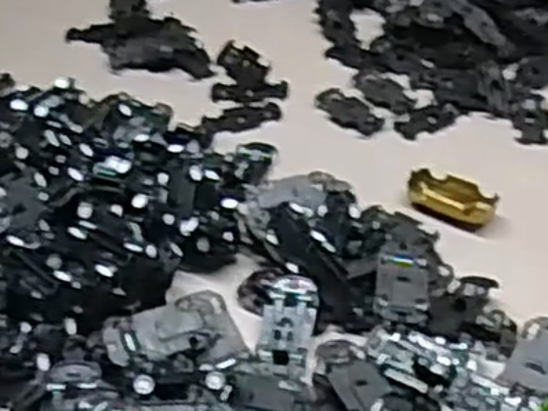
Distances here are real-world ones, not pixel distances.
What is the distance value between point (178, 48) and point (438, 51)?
0.744ft

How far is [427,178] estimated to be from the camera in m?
0.645

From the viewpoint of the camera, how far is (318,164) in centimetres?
68.5

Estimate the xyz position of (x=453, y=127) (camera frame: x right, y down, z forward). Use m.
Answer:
(0.140, -0.061, 0.710)

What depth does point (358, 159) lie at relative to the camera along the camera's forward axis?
0.685 m

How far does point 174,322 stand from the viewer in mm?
540

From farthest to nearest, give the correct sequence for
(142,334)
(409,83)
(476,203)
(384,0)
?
(384,0)
(409,83)
(476,203)
(142,334)

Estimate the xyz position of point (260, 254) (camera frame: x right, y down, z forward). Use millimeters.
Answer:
(-9, 33, 616)

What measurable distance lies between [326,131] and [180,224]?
173 mm

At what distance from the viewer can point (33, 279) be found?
52.9cm

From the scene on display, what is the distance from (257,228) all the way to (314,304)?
3.43 inches

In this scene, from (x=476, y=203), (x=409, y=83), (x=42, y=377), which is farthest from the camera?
(x=409, y=83)

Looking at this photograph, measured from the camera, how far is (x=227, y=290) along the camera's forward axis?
0.603 metres

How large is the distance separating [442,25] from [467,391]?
0.381 meters

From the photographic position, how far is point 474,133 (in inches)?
27.71

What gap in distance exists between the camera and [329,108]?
2.406ft

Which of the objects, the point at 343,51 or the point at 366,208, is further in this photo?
the point at 343,51

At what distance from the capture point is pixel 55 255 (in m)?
0.539

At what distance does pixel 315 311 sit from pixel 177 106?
0.267 m

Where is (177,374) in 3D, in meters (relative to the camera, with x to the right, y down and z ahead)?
(-0.052, 0.092, 0.499)

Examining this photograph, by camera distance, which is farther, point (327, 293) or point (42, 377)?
point (327, 293)

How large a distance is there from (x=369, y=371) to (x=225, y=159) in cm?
23.4

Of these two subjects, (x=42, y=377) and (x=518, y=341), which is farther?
(x=518, y=341)
